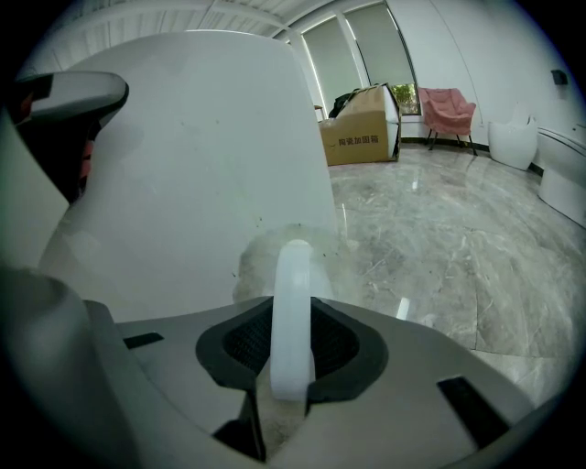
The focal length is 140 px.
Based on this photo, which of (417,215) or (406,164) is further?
(406,164)

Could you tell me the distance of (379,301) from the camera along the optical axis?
27.2cm

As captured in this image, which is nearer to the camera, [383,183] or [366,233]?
[366,233]

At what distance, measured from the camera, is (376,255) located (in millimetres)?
379

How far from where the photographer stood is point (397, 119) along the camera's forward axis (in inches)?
30.55

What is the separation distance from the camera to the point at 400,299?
0.254 metres

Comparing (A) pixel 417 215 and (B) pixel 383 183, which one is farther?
(B) pixel 383 183

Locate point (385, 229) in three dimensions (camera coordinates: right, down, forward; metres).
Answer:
(0.326, -0.005, 0.446)

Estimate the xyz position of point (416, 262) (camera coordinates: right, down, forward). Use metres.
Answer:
(0.334, 0.087, 0.307)

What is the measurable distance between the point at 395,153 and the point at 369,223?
3.427 ft

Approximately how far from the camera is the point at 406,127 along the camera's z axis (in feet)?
5.098

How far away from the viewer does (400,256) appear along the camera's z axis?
0.344 metres

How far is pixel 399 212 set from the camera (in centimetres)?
48.9

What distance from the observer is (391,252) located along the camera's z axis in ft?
1.198

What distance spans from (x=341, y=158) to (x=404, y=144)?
4.854 feet

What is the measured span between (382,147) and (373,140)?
104 mm

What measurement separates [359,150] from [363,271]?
123.4 cm

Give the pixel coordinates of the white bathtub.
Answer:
(183,156)
